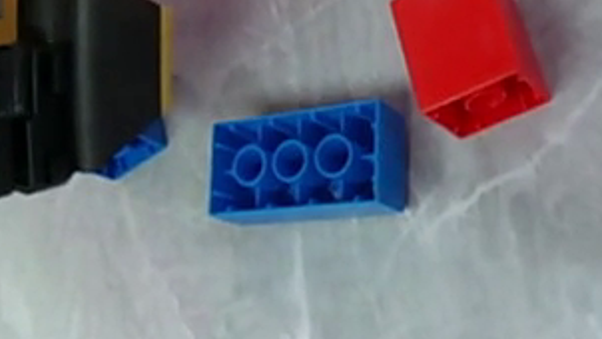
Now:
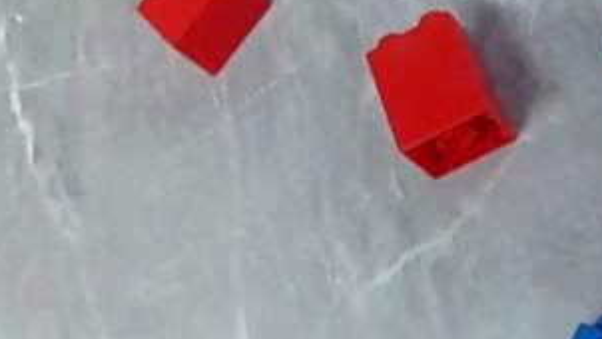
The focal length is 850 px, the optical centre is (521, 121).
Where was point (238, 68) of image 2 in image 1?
out of view
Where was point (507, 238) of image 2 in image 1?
[596, 172]
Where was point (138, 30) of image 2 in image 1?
out of view
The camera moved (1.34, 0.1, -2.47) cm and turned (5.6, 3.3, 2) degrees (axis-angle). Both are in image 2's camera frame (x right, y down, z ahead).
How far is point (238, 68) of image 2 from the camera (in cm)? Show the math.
Same point in image 1: out of view, so can't triangulate
Depth by eye ≈ 32.6 cm
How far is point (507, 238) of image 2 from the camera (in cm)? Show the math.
Same point in image 1: (596, 172)
Lens distortion: small
Corrected for the turn = (596, 172) rotated by (-5.6, -3.3, -2) degrees = (551, 254)
Parallax in x = 551 − 507 = 44 px
Pixels from centre = 551 − 521 = 30 px
Depth = (focal length × move right − pixels from centre × move ahead) ÷ parallax = (850 × 1.34 − 30 × (-2.47)) ÷ 44 = (1139 − (-74.1)) ÷ 44 = 1213.1 ÷ 44 = 27.6 cm
